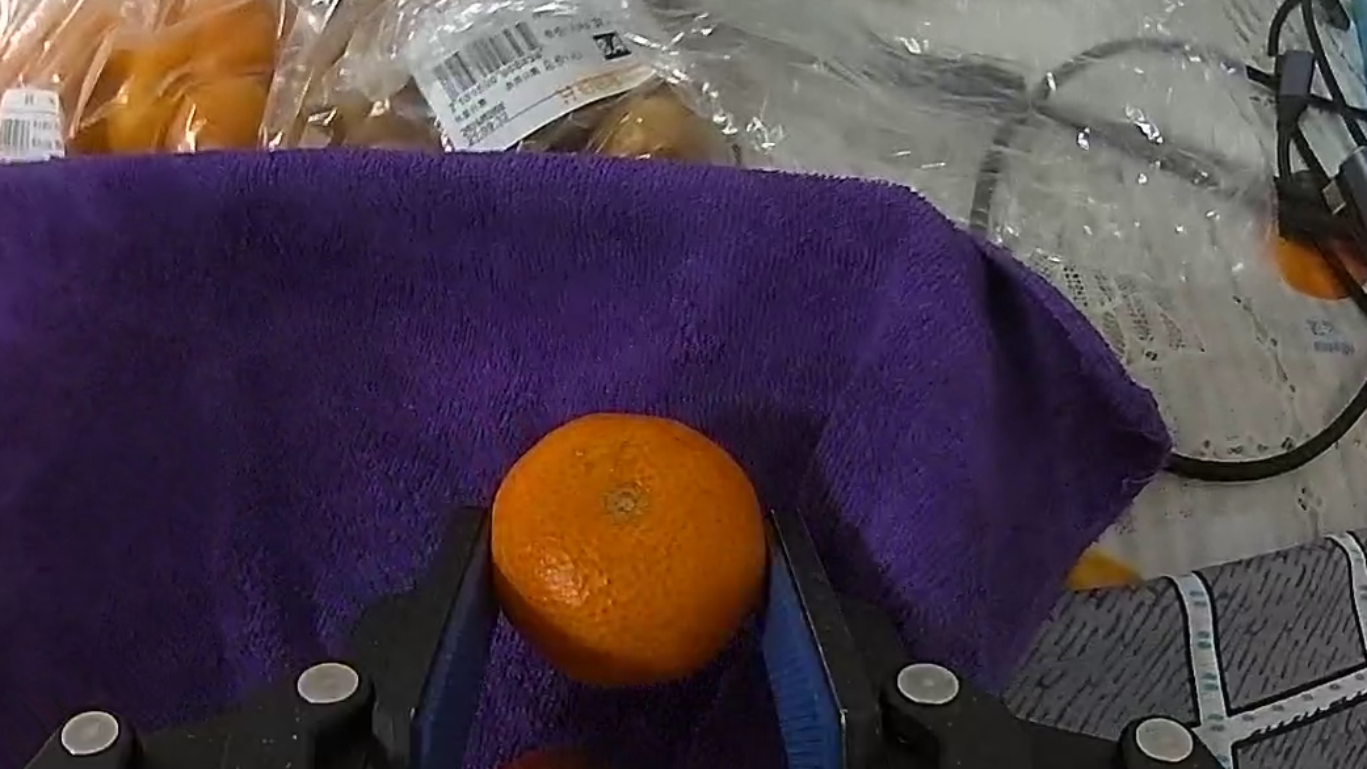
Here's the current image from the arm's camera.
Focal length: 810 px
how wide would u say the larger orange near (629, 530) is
About 3.6 cm
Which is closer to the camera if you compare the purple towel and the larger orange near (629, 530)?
The larger orange
